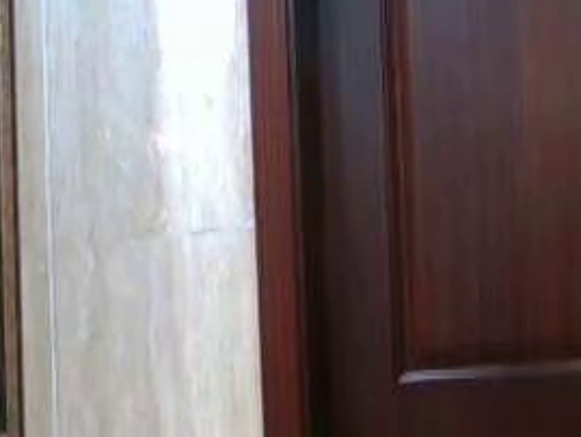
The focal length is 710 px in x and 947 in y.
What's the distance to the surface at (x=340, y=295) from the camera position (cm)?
119.9cm

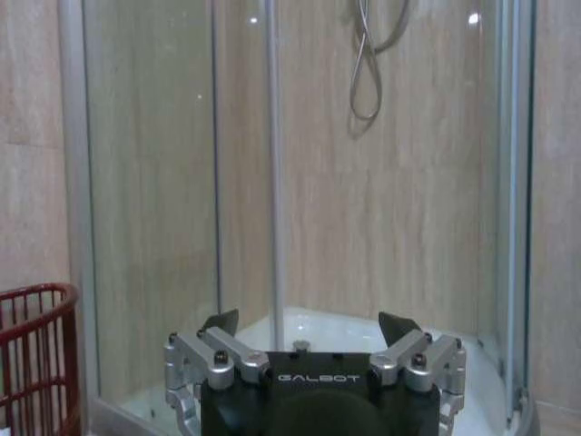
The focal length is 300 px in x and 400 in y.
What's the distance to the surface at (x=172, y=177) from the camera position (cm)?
57.2cm

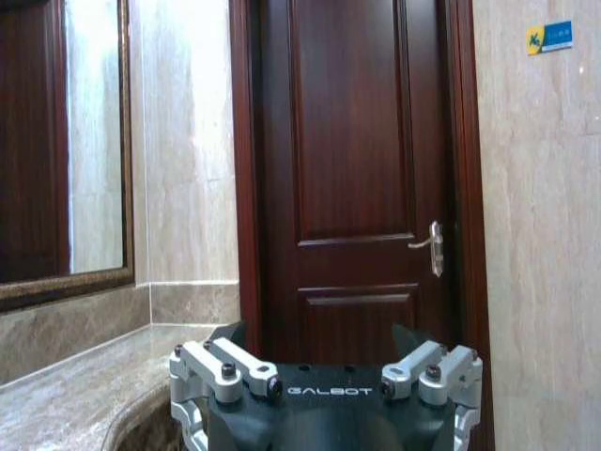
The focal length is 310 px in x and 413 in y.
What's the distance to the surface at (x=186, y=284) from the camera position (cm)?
114.8cm

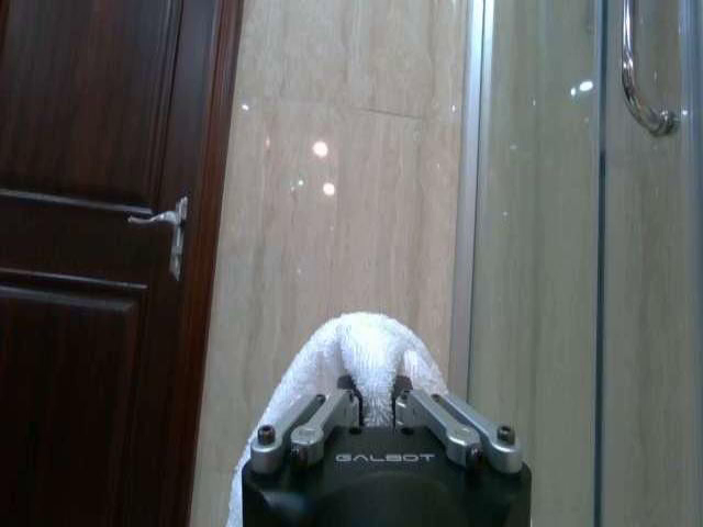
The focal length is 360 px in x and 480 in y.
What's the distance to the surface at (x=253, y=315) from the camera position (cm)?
73.9cm

